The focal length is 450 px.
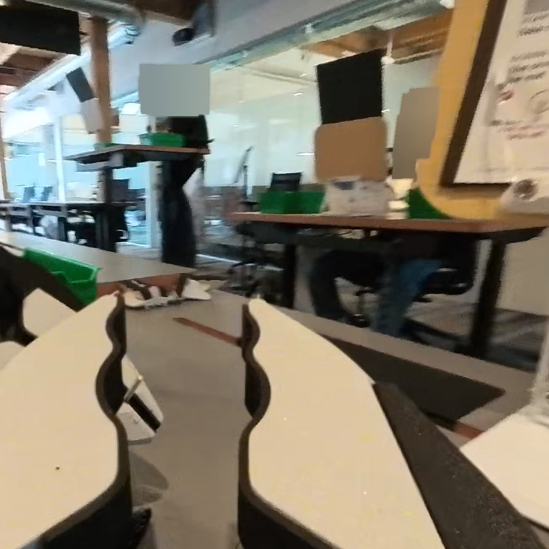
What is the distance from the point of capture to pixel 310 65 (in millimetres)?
5241

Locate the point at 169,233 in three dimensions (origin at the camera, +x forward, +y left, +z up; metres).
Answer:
(3.486, 0.858, 0.295)

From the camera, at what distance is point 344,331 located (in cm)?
59.4

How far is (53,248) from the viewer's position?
1.176 metres

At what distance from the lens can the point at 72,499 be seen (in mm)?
59

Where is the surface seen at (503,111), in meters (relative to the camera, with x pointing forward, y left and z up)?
(0.345, -0.138, 0.098)

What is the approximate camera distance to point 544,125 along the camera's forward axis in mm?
330

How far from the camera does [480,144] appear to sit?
347mm

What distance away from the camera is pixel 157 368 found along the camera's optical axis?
0.422 meters

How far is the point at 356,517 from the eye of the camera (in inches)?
2.58

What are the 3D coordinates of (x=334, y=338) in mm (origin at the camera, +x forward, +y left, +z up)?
(558, -63, -83)

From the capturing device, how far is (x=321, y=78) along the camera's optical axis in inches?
80.94
